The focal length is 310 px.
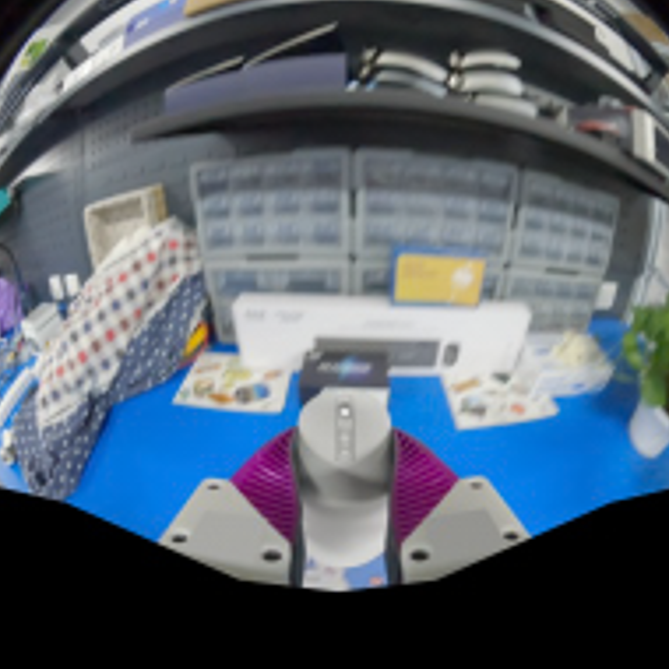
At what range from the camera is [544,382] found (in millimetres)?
454

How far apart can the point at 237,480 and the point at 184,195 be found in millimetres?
724

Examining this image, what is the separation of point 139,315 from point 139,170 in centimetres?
41.9

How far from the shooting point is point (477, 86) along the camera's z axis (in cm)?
31.0

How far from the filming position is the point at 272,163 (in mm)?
436

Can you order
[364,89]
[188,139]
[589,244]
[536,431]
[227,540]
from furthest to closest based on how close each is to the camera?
1. [188,139]
2. [589,244]
3. [536,431]
4. [364,89]
5. [227,540]

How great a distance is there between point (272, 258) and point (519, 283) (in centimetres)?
46.6

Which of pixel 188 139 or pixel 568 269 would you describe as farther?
pixel 188 139

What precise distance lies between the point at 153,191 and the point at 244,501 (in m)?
0.724

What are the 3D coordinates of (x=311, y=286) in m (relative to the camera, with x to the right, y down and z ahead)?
(-0.041, -0.085, 0.549)

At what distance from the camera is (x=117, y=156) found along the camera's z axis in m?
0.564

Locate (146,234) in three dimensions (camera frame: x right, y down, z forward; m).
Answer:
(-0.395, -0.202, 0.530)

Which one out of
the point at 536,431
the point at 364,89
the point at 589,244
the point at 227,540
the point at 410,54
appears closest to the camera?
the point at 227,540

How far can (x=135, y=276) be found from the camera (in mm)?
480

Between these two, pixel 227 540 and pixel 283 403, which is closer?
pixel 227 540

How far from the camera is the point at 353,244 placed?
1.646 feet

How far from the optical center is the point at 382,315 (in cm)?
49.5

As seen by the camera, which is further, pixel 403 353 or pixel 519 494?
pixel 403 353

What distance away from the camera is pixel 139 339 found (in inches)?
19.13

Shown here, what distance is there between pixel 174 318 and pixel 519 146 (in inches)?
31.24

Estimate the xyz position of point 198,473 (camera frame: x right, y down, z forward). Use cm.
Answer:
(-19.3, 20.2, 37.8)

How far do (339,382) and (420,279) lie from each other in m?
0.201

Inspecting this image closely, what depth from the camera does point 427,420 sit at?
0.464 metres
